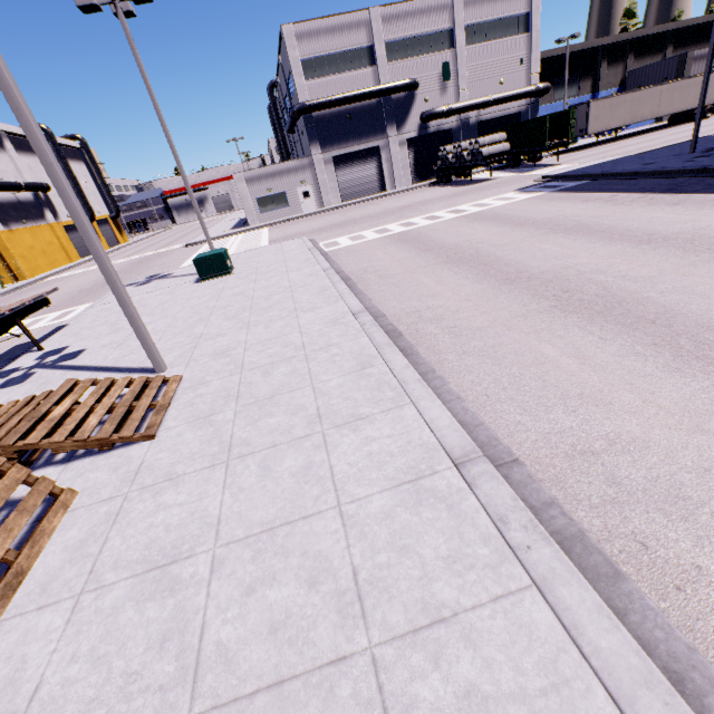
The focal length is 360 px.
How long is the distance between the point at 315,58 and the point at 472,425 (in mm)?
40081

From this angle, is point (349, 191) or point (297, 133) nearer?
point (349, 191)

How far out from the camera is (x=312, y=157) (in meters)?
35.5

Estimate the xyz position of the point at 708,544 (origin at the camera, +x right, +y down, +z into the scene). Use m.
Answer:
(2.77, 1.48, 2.81)

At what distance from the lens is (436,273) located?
34.0ft

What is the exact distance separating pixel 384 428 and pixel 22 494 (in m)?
4.98

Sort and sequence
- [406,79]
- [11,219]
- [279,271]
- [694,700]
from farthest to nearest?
1. [11,219]
2. [406,79]
3. [279,271]
4. [694,700]

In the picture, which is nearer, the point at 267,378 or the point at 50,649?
the point at 50,649

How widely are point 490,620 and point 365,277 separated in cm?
1026

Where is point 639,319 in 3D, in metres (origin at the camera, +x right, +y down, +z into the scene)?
(4.67, -0.62, 5.89)

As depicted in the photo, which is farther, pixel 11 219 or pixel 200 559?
pixel 11 219

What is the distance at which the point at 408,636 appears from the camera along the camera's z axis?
2.47 m

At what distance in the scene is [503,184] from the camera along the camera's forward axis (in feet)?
81.7

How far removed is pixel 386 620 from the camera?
102 inches

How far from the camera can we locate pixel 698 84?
34219 mm

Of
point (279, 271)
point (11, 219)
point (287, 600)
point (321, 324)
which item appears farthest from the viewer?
point (11, 219)

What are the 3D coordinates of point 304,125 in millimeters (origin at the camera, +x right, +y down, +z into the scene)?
(-5130, -22412, 34562)

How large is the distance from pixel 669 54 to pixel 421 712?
7609 centimetres

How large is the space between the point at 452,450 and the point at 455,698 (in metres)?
2.06

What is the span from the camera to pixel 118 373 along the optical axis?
26.6 ft

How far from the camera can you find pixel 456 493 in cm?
339

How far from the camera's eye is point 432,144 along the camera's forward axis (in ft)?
124

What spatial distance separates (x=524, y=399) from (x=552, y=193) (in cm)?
1736
